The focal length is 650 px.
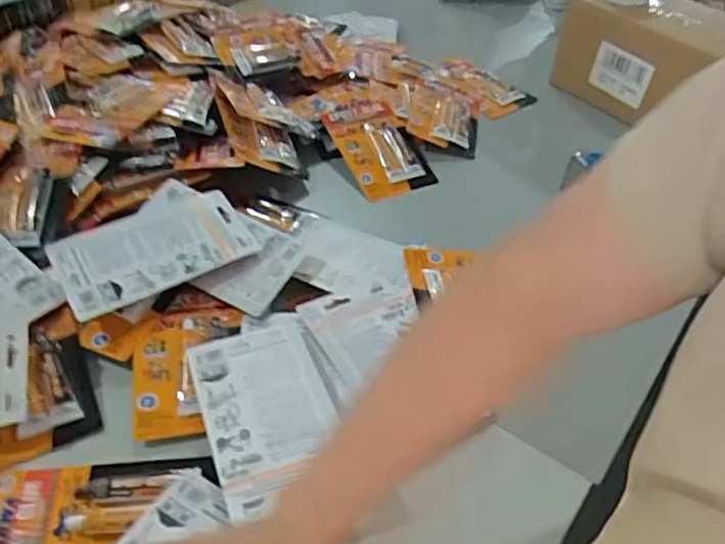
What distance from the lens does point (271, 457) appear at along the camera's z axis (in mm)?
534

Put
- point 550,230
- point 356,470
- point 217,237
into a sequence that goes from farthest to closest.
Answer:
1. point 217,237
2. point 356,470
3. point 550,230

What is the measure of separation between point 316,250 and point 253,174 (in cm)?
14.9

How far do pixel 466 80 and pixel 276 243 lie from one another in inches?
20.18

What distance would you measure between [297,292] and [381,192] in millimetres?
225

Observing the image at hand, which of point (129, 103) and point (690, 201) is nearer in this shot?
point (690, 201)

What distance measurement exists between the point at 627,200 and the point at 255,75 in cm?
76.8

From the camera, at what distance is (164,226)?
2.311 ft

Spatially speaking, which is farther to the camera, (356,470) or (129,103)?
(129,103)

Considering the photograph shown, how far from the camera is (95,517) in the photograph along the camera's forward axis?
1.702 ft

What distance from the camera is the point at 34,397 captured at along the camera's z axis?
59.5 cm

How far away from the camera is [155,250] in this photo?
0.683m

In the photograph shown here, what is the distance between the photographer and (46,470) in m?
0.559

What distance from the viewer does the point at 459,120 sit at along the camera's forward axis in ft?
3.161

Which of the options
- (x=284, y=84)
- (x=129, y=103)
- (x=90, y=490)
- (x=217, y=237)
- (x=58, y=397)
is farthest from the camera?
(x=284, y=84)

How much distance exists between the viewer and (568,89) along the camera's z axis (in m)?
1.037

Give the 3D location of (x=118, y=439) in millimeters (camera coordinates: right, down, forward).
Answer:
(-217, 148, 581)

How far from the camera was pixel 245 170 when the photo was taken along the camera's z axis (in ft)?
2.650

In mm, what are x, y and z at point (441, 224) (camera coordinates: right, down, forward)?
(102, -62, 847)

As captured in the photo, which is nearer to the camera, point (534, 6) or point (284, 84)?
point (284, 84)

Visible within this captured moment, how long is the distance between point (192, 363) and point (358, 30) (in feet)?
2.534

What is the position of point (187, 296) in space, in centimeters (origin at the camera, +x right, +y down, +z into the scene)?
(-18.2, 2.5, 67.9)

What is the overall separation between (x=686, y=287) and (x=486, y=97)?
79.1cm
